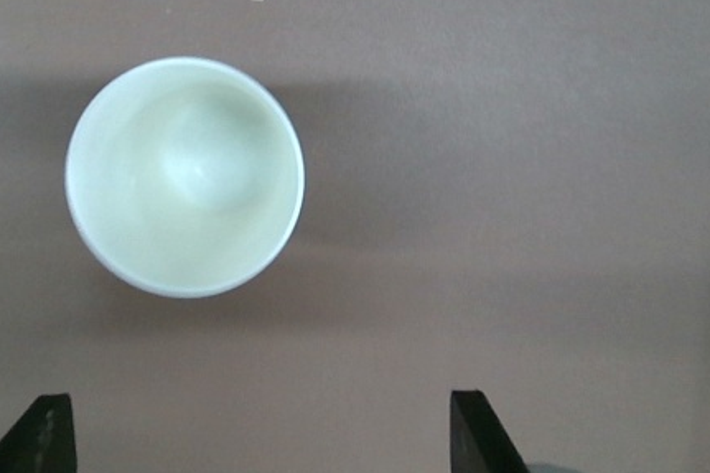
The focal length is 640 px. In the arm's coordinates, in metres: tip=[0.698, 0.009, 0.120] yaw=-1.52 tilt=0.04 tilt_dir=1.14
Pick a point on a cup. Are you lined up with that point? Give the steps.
Cup: pixel (185, 159)
Where the gripper would land: (286, 275)
Gap right in the picture ~ -0.043 m
Gap up in the picture ~ 0.053 m
Picture right, in the arm's axes = (cos(yaw), sin(yaw)) = (cos(-1.52), sin(-1.52)) = (0.051, -0.999)
Picture up, in the arm's axes = (-sin(yaw), cos(yaw)) = (0.999, 0.051)
Move = gap right * picture right + gap up * picture up = -0.043 * (0.051, -0.999) + 0.053 * (0.999, 0.051) = (0.051, 0.046) m
Target = tip + move = (0.698, 0.009) + (0.051, 0.046) = (0.749, 0.055) m
Distance to move = sqrt(0.051**2 + 0.046**2) = 0.069 m
Lined up (within 0.02 m)? 0.069 >= 0.02, so no
